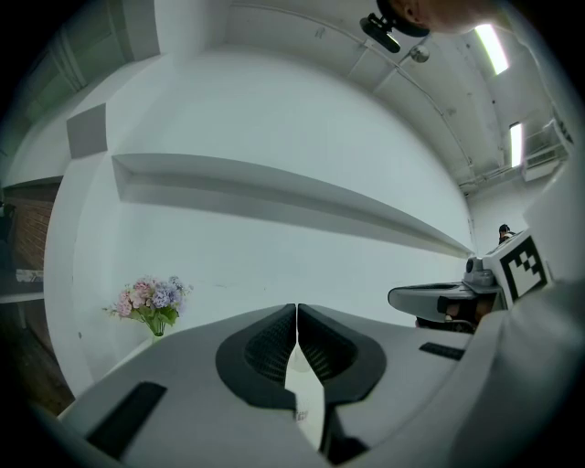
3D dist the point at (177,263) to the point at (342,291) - 74 cm
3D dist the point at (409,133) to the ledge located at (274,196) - 181 cm
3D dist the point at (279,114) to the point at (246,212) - 48 cm
